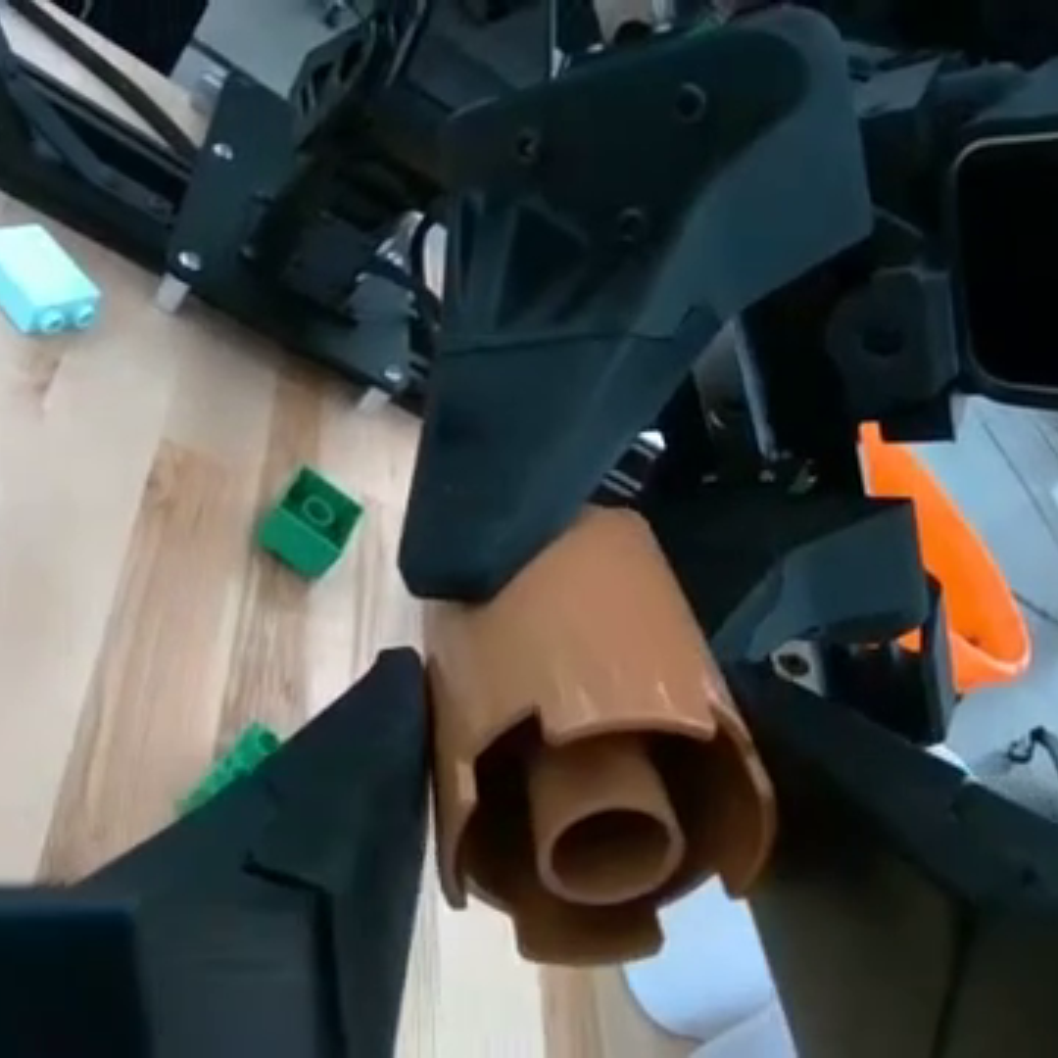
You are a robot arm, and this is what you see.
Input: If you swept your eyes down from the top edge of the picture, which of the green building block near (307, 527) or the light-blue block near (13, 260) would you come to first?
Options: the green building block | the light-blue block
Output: the light-blue block
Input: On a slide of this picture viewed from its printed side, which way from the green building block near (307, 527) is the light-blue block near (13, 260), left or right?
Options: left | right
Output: left
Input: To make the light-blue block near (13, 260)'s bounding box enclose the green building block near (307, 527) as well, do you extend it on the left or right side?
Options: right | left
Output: right
